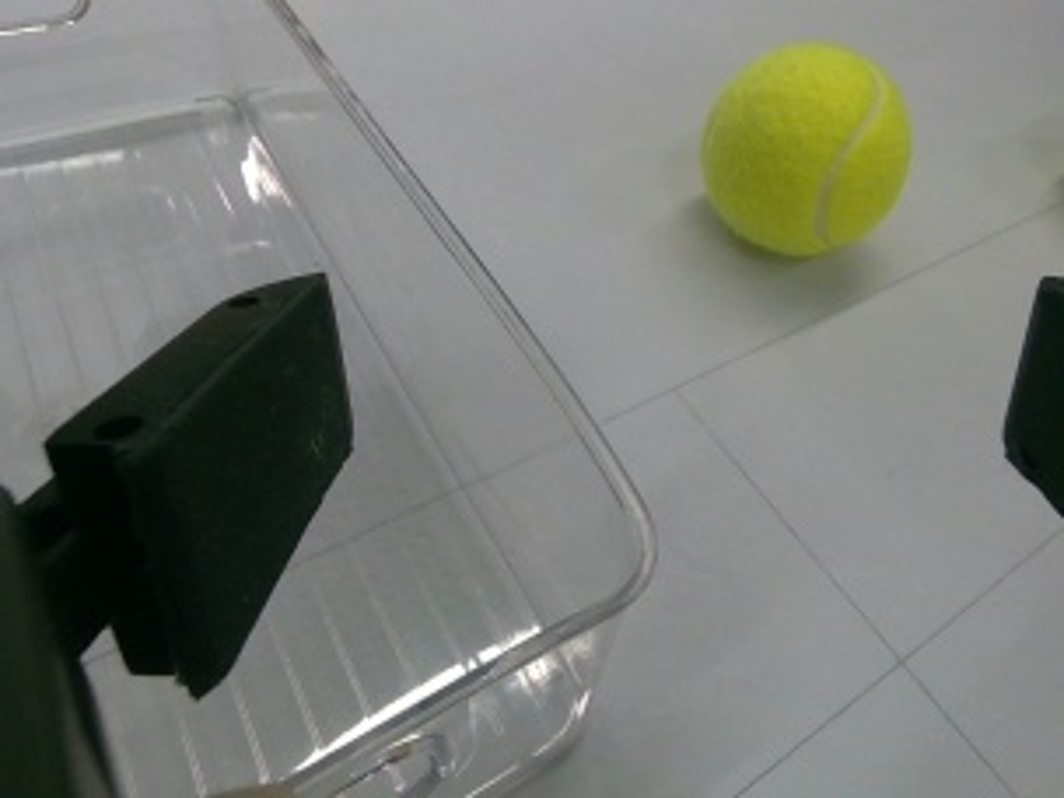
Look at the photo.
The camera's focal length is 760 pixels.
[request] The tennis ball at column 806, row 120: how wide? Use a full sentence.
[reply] The width of the tennis ball at column 806, row 120 is 6 centimetres.
